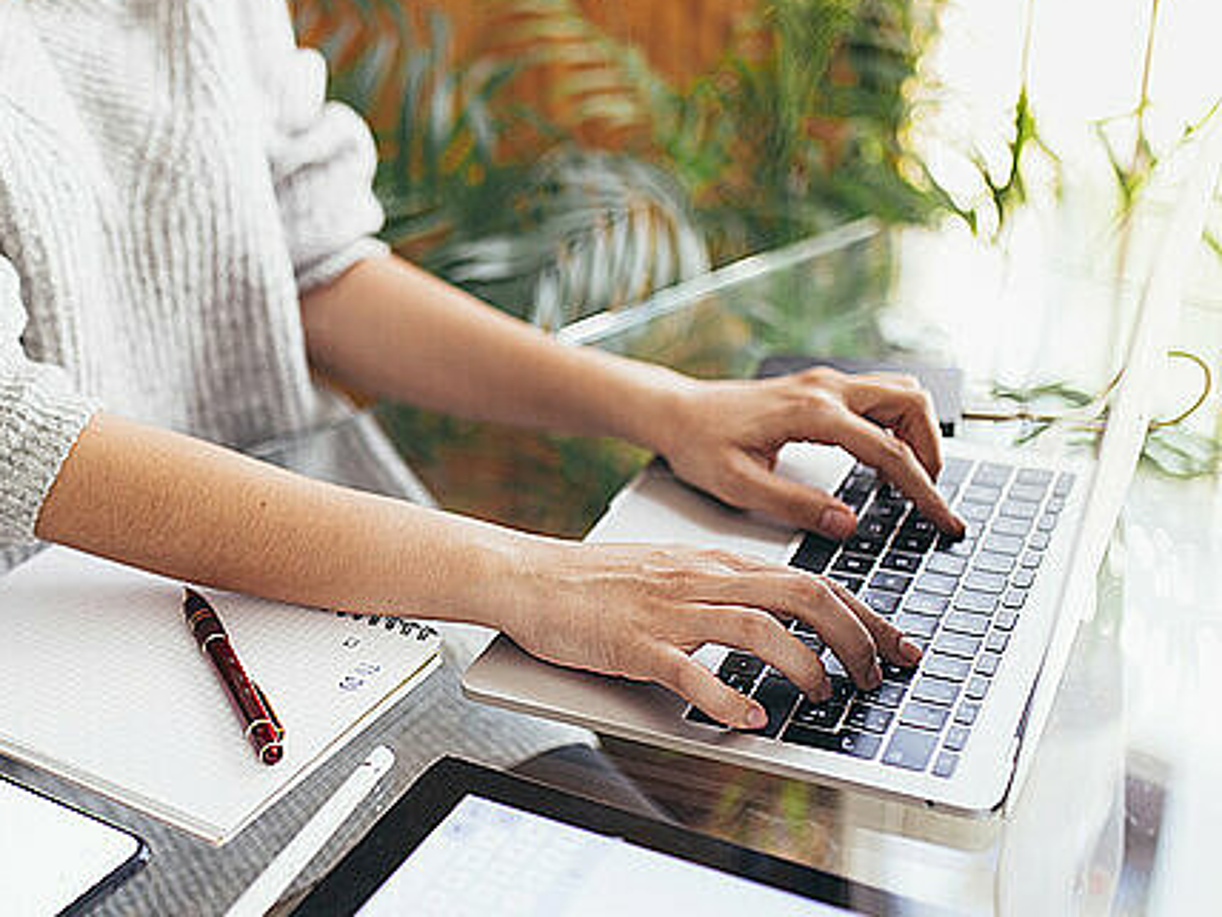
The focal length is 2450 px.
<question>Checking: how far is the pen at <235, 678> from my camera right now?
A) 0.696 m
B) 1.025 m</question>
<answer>B) 1.025 m</answer>
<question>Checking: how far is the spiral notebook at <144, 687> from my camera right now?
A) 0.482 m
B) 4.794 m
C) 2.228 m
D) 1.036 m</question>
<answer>D) 1.036 m</answer>
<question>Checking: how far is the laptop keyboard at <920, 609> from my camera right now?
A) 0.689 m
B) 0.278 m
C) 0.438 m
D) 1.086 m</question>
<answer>D) 1.086 m</answer>
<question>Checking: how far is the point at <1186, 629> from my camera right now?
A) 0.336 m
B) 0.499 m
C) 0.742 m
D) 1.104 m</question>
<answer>D) 1.104 m</answer>
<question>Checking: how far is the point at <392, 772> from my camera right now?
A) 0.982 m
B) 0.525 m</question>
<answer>A) 0.982 m</answer>
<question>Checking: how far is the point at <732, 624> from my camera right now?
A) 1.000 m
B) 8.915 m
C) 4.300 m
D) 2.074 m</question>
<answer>A) 1.000 m</answer>
